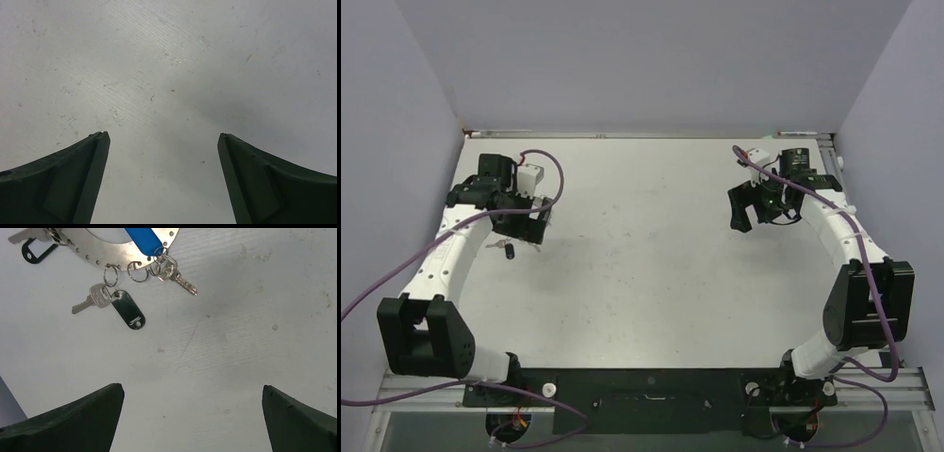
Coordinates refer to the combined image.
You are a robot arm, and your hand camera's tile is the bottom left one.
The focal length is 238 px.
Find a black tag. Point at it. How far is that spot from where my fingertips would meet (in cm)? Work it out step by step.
Where the fingertips would meet: pixel (191, 389), depth ≈ 14.9 cm
Black tag: pixel (128, 309), depth ≈ 27.2 cm
Ahead = object depth − fingertip depth = 27.2 − 14.9 = 12.3 cm
Right of the fingertips ≈ -7.7 cm
Down from the fingertips ≈ -7.7 cm
Straight-line distance = √(ahead² + right² + down²) = √(12.3² + (-7.7)² + (-7.7)²) = 16.4 cm
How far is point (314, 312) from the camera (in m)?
0.26
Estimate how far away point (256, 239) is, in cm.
23.6
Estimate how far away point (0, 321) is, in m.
0.29
